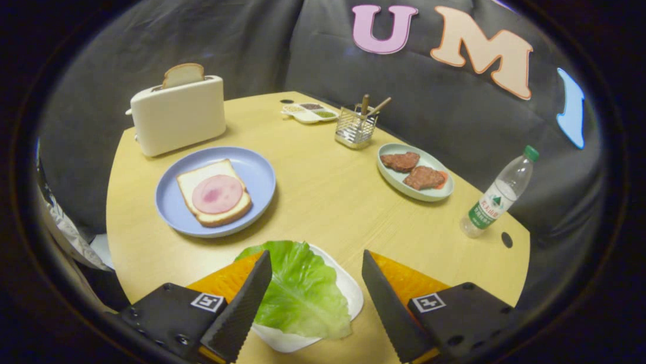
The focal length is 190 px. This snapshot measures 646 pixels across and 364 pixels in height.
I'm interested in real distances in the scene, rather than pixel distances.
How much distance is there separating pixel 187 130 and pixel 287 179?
0.269m

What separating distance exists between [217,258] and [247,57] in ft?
3.340

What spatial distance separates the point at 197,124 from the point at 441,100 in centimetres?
69.8

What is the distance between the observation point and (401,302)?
2.83 inches

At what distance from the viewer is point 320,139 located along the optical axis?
49.7 cm

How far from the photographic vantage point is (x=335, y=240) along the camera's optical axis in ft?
0.899

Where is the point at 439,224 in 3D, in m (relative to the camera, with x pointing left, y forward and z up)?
(-0.226, 0.319, -0.096)

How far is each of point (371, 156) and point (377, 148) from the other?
0.175 feet

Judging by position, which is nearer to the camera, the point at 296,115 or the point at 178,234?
the point at 178,234

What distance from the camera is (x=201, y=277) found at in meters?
0.191

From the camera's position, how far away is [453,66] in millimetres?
391

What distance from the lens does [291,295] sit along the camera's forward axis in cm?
18.1

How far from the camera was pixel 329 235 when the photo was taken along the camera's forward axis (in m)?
0.280

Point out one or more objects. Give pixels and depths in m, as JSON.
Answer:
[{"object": "bread", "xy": [214, 194], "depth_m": 0.272}, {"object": "leafy greens", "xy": [300, 290], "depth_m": 0.188}]

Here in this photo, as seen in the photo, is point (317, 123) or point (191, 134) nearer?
point (191, 134)

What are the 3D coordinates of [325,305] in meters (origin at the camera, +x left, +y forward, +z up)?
(-0.002, 0.176, -0.159)

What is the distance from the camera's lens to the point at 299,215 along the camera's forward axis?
0.302 meters

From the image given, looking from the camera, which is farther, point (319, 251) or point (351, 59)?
point (351, 59)
